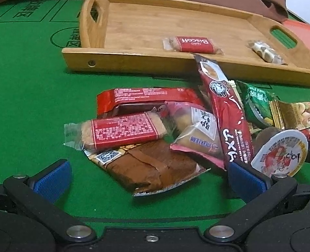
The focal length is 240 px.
Tell me the distance from the camera to pixel (84, 55). (in inches) No need to be exact. 9 inches
What's the depth of the wooden tray @ (140, 27) in this frame? (in inches) No need to be exact. 13 inches
whats closer to the camera the brown cake packet @ (153, 169) or the red Biscoff packet @ (192, 44) the brown cake packet
